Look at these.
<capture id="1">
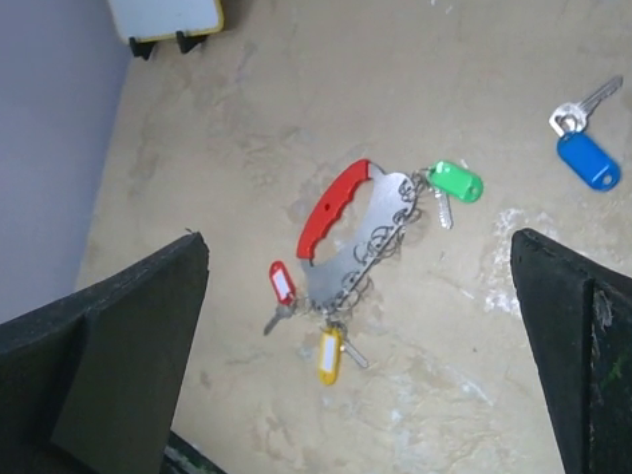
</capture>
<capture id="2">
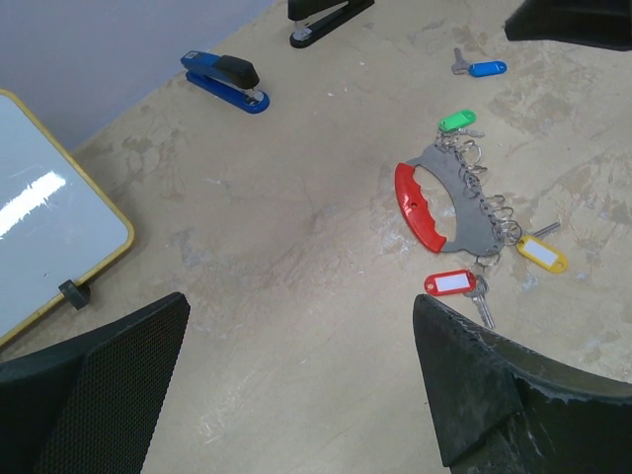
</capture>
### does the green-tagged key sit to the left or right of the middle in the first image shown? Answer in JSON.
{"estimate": "right"}

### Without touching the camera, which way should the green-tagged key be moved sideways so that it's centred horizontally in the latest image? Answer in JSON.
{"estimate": "left"}

